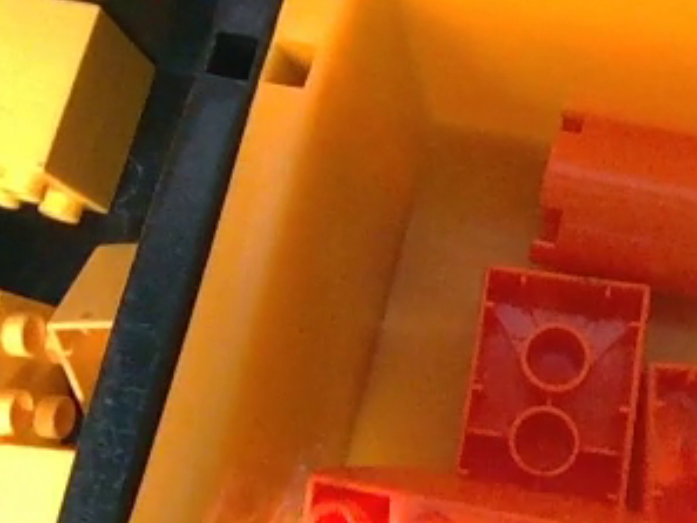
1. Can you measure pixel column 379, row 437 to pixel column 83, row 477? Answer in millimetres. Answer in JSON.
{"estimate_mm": 79}
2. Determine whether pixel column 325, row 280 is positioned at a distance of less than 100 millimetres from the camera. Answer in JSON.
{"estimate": false}
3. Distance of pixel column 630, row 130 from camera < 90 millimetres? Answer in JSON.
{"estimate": false}
